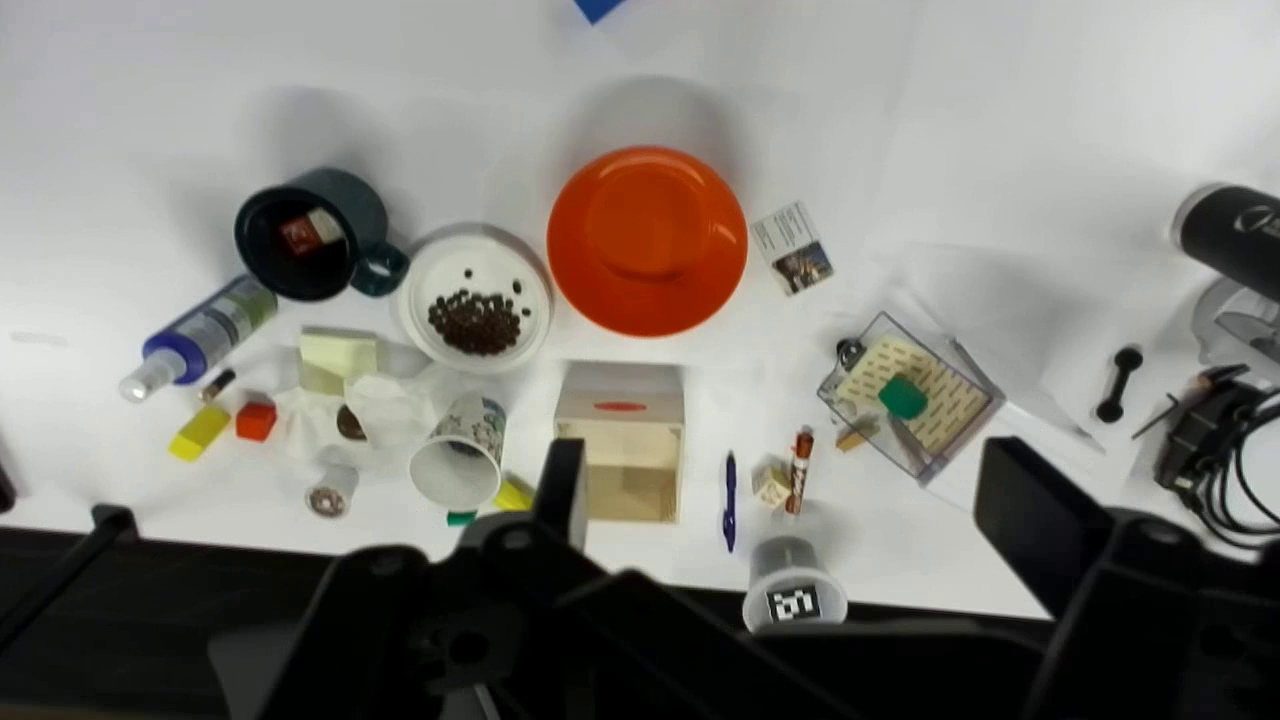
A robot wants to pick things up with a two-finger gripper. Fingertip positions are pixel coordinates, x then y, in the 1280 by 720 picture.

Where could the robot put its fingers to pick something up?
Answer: [[644, 343], [648, 274]]

